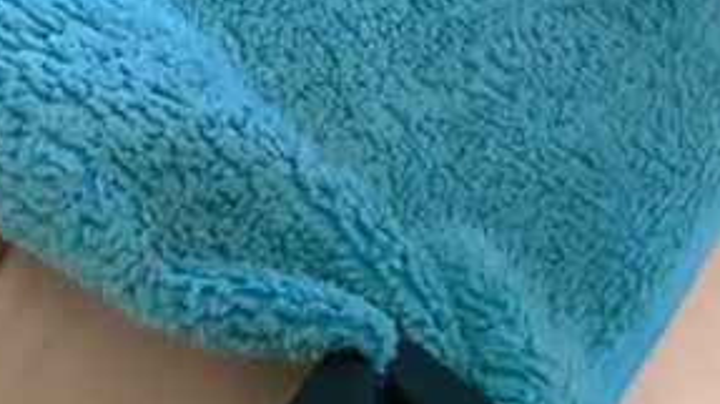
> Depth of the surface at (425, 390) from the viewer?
8.7 cm.
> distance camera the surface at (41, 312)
11.7 cm.
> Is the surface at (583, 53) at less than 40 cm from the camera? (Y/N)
Y.
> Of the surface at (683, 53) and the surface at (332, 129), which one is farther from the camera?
The surface at (683, 53).
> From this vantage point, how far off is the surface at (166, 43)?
12.3 cm.
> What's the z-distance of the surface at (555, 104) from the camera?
15.3 cm.
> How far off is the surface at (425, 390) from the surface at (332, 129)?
5.9 cm.
